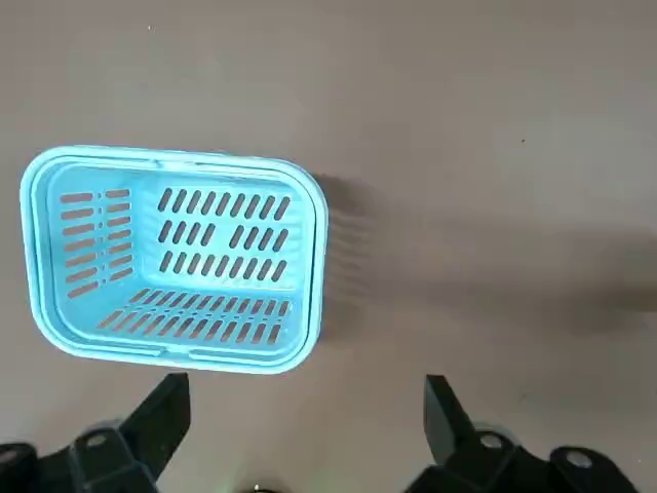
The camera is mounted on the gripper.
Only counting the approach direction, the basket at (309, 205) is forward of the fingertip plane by twenty-six centimetres.
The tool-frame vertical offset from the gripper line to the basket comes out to seven centimetres up.
